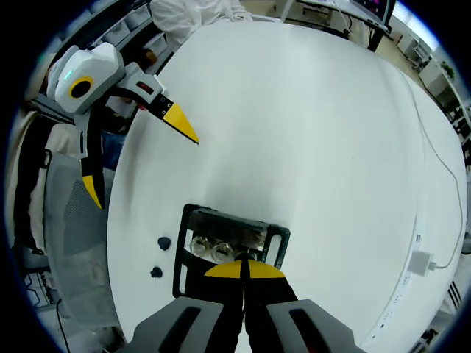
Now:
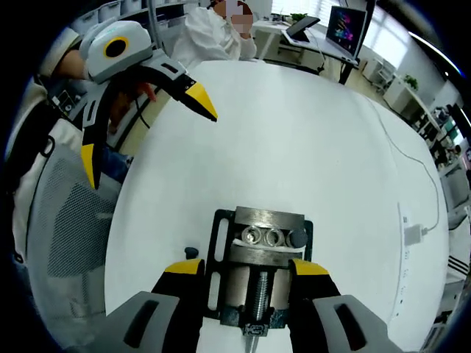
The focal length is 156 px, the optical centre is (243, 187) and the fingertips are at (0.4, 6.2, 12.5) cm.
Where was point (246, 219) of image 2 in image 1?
[199, 227]
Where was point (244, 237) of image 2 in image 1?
[192, 246]
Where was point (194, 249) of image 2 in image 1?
[168, 239]
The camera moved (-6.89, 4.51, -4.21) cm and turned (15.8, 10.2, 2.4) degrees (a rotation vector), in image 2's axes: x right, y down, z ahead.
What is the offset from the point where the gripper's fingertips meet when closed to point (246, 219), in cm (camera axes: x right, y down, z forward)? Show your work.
In image 1: (199, 227)
Lens distortion: small
Without the rotation = (199, 227) rotated by (-15.8, -10.2, -2.4) degrees = (162, 286)
Disparity in x = 162 - 246 = -84 px
Pixels from centre = 162 - 243 = -81 px
Depth = (focal length × move right - pixels from centre × move ahead) / disparity = (156 × (-6.89) - (-81) × (-4.21)) / (-84) = (-1074.84 - 341.01) / (-84) = -1415.85 / (-84) = 16.9 cm
Right of the camera = (x - centre x) × depth / focal length = (246 - 243) × 16.9 / 156 = 0.3 cm
Down from the camera = (y - centre y) × depth / focal length = (219 - 187) × 16.9 / 156 = 3.5 cm
From the fingertips = (right, down, depth) - fingertips = (0.3, 3.5, 16.9) - (0.4, 6.2, 12.5) = (-0.1, -2.7, 4.4) cm
Would closing now pinch that exact spot? no
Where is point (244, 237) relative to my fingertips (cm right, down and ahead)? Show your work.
In image 1: (192, 246)
Lens distortion: small
Without the rotation = (192, 246) rotated by (-15.8, -10.2, -2.4) degrees = (151, 315)
Disparity in x = 151 - 244 = -93 px
Pixels from centre = 151 - 243 = -92 px
Depth = (focal length × move right - pixels from centre × move ahead) / disparity = (156 × (-6.89) - (-92) × (-4.21)) / (-93) = (-1074.84 - 387.32) / (-93) = -1462.16 / (-93) = 15.7 cm
Right of the camera ≈ 0.2 cm
Down from the camera ≈ 5.2 cm
From the fingertips = (right, down, depth) - fingertips = (0.2, 5.2, 15.7) - (0.4, 6.2, 12.5) = (-0.2, -1.0, 3.2) cm
Would closing now pinch that exact spot? no
